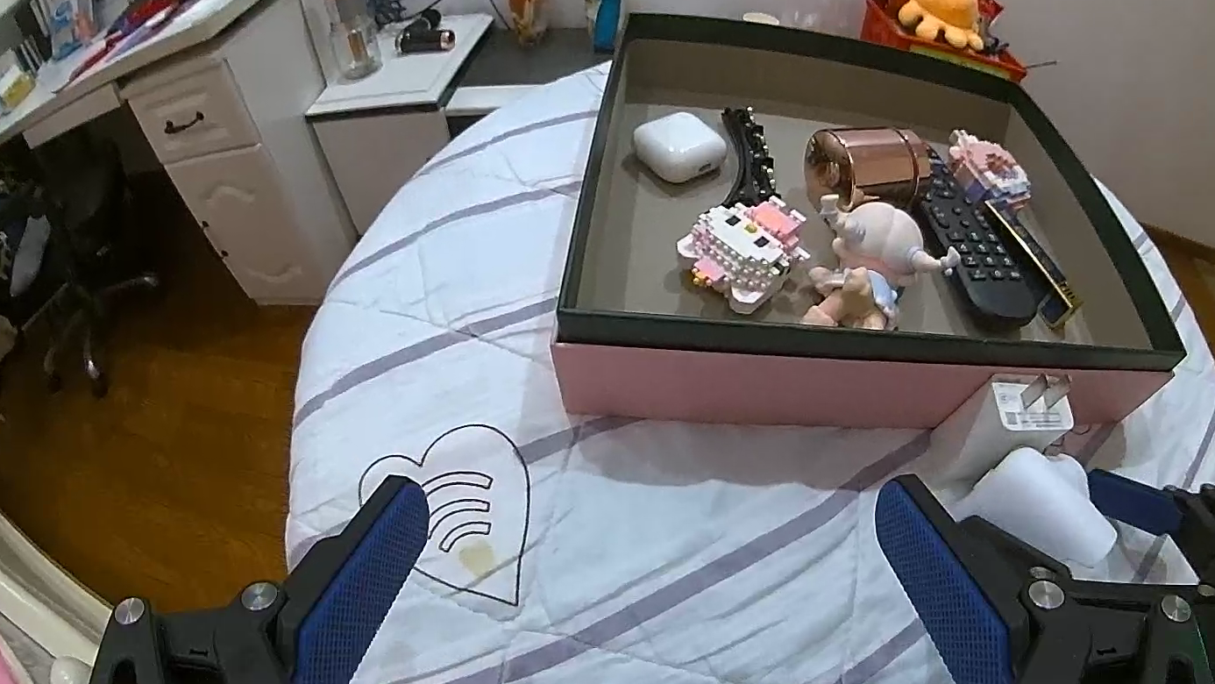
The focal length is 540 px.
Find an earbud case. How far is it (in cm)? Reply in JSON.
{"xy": [678, 146], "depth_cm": 26.2}
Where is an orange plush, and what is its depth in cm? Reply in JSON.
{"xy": [946, 6], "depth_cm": 80.2}
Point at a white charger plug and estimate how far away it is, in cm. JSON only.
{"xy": [1020, 423], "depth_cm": 15.2}
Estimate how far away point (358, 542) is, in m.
0.080
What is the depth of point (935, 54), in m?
0.848
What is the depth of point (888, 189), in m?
0.239
